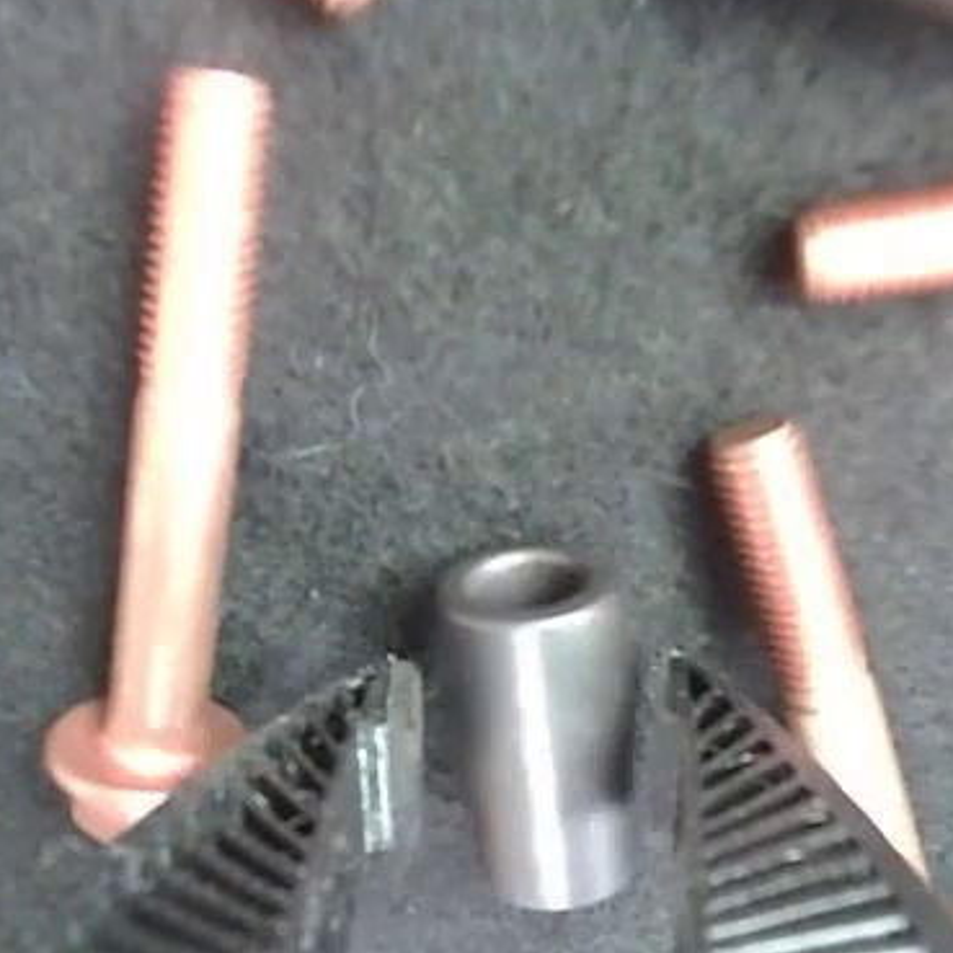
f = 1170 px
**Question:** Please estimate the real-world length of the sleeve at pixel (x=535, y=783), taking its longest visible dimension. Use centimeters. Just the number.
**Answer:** 4

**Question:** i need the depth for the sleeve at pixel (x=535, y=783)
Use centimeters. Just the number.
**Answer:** 12

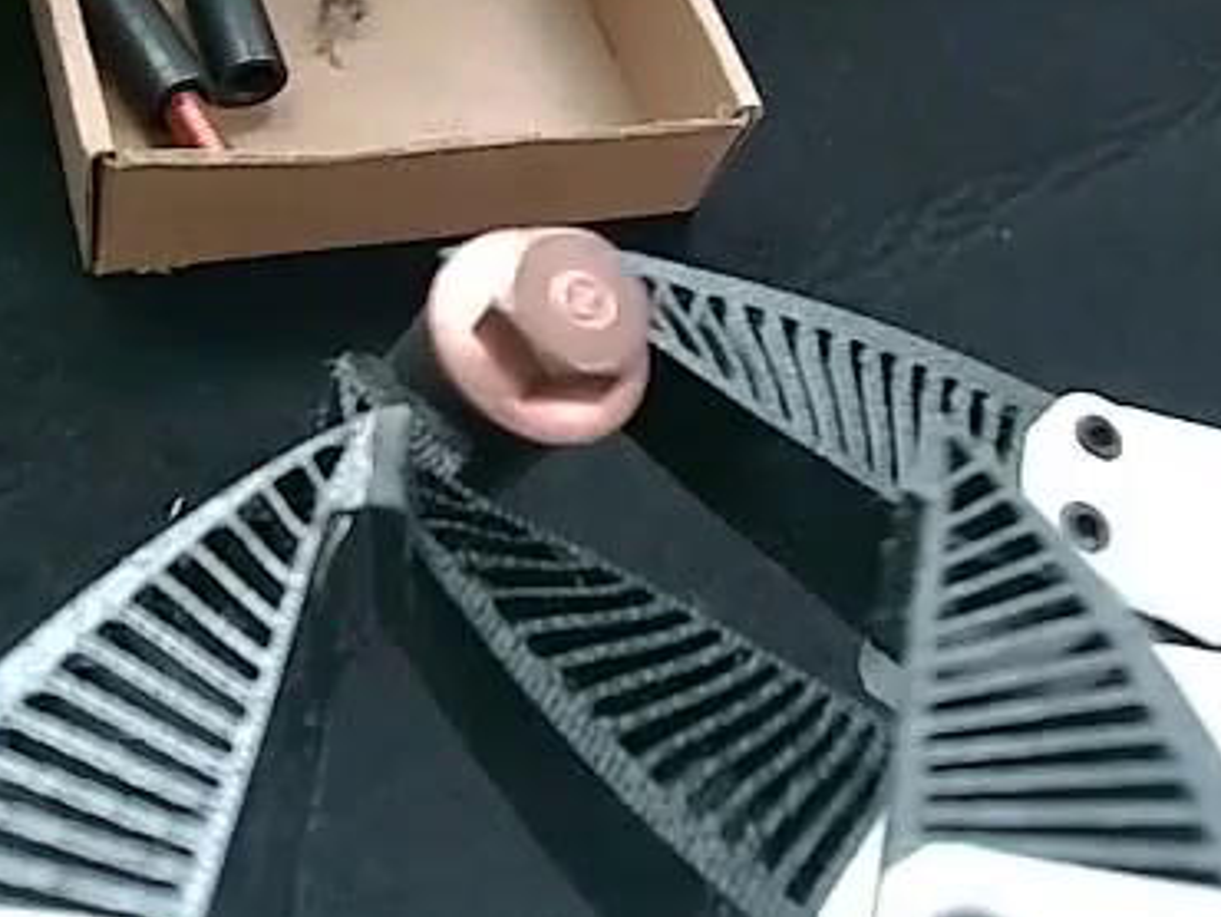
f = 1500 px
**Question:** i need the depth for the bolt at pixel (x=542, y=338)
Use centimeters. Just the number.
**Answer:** 12

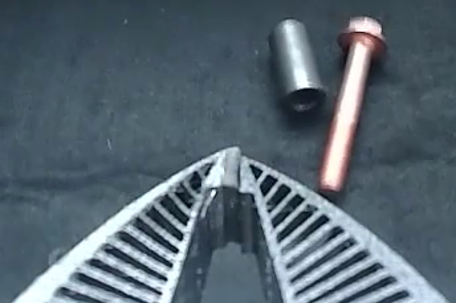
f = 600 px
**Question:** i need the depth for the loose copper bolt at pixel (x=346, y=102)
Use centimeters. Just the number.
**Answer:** 23

